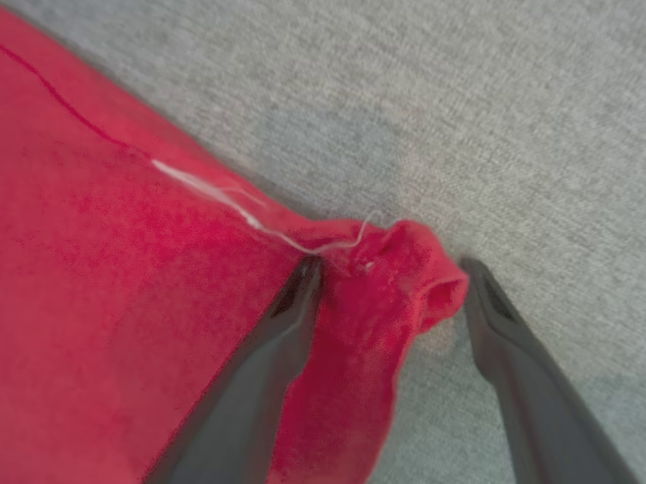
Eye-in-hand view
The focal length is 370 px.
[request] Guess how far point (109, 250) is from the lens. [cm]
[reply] I'd say 10.0 cm.
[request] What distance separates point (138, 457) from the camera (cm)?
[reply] About 11.2 cm.
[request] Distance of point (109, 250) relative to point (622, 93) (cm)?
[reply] It comes to 13.7 cm.
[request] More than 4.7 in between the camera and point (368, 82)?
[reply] no
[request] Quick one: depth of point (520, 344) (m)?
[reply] The camera is 0.071 m from point (520, 344).
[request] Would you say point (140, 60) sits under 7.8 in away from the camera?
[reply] yes
